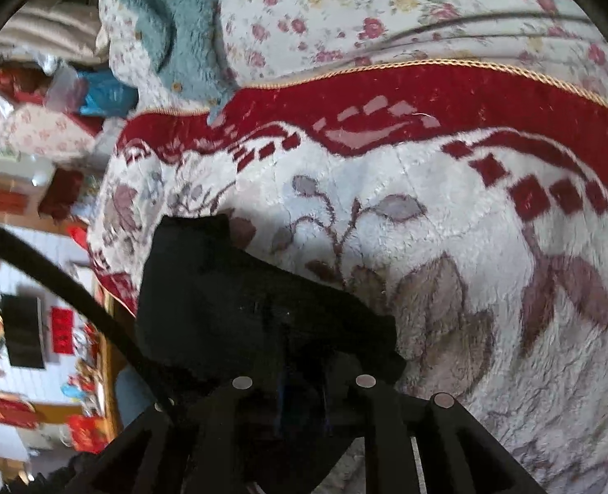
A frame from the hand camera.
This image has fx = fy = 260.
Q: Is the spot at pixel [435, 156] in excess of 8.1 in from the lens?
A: no
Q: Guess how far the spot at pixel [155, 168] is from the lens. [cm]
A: 51.6 cm
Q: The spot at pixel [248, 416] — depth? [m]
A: 0.060 m
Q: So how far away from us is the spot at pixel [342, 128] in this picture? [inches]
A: 7.3 in
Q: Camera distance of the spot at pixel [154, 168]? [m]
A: 0.515 m
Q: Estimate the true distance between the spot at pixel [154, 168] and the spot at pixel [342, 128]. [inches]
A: 20.4 in
